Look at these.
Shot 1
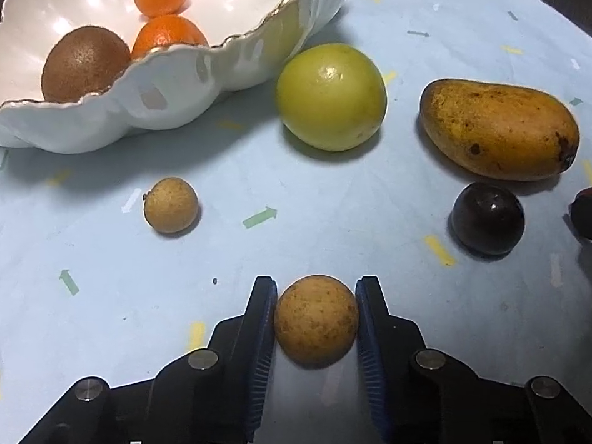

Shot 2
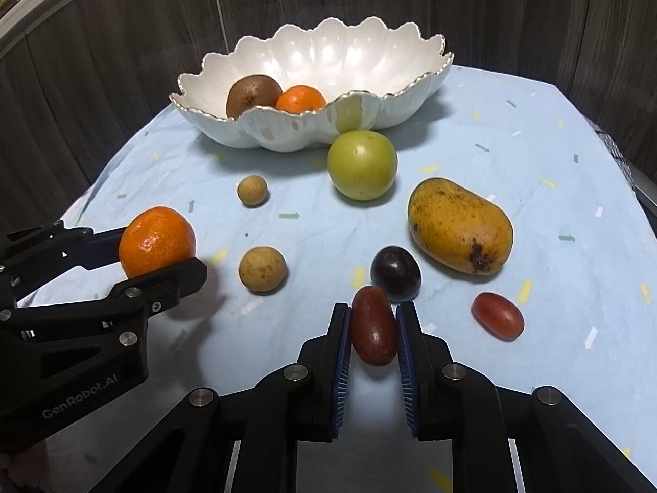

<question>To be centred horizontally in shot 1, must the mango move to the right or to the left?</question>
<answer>left</answer>
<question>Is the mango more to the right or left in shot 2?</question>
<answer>right</answer>
